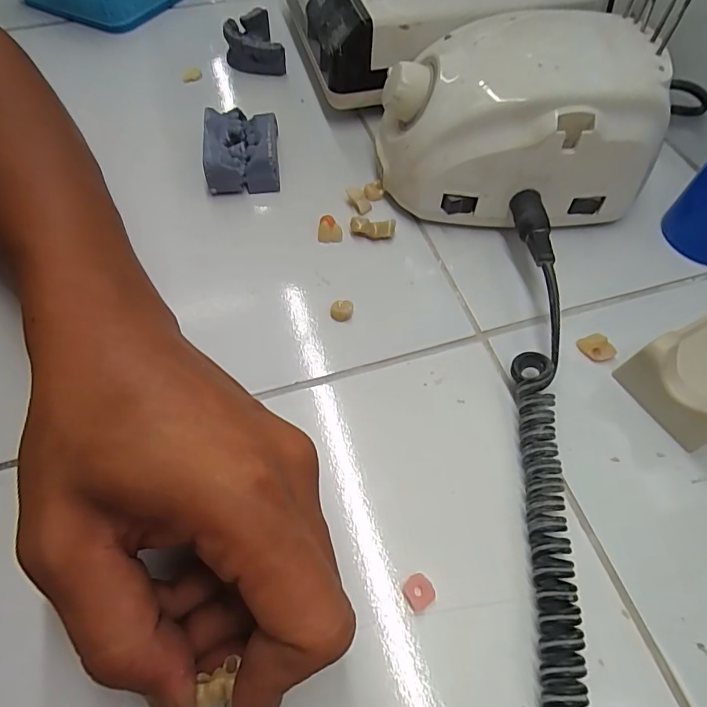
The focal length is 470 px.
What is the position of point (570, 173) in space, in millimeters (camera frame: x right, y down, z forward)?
(113, -95, 244)

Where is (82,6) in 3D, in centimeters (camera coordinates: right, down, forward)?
(-21.5, -27.5, 35.7)

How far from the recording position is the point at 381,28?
267mm

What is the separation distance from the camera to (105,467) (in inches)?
5.17

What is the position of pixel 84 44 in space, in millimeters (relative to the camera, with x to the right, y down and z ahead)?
(-229, -263, 382)

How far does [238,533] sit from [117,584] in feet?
0.150

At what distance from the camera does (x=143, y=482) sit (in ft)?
0.422

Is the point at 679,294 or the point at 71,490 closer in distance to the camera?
the point at 71,490

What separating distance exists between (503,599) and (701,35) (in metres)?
0.392

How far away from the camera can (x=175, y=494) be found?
127 mm

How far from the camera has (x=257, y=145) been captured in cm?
28.0

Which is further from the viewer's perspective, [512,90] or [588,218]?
[588,218]

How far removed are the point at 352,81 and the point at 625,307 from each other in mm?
211

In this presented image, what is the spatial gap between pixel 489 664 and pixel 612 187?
0.236 metres

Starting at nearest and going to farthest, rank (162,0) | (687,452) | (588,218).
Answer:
1. (687,452)
2. (588,218)
3. (162,0)

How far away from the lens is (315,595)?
0.426 ft

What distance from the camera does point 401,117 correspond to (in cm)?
25.7

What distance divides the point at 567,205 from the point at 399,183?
0.095 m

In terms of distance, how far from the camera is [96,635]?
0.132m

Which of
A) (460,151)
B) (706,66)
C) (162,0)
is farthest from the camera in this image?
(162,0)

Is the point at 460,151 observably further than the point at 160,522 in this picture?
Yes

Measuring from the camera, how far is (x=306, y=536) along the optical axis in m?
0.137

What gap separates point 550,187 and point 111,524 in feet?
0.827
